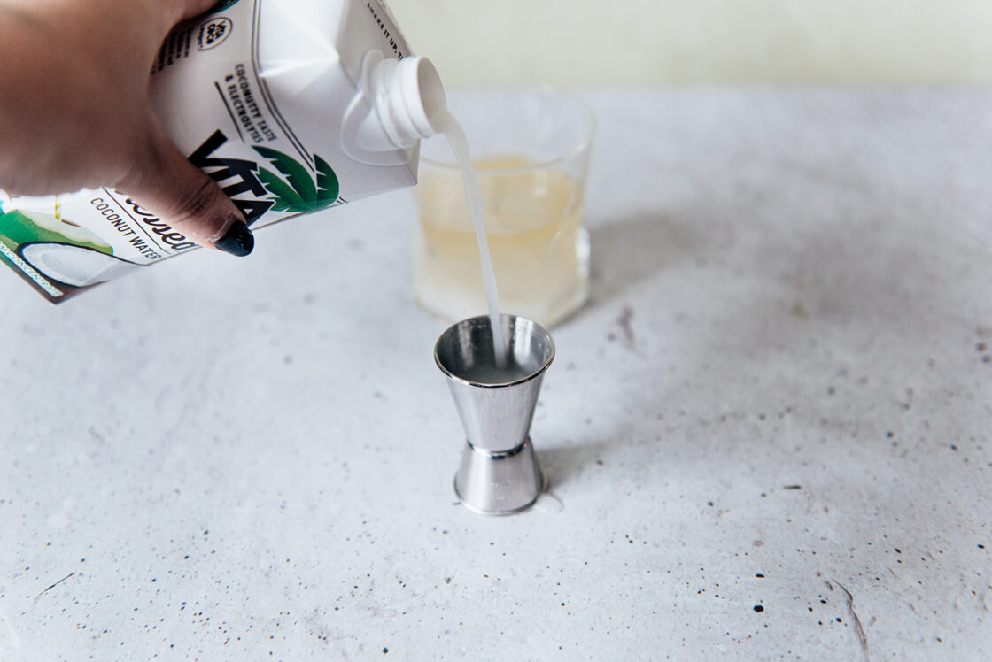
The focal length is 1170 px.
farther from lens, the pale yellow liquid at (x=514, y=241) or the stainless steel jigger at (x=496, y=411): the pale yellow liquid
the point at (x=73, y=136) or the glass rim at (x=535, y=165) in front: the point at (x=73, y=136)
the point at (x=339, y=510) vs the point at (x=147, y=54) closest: the point at (x=147, y=54)
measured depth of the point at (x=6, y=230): 0.425 metres
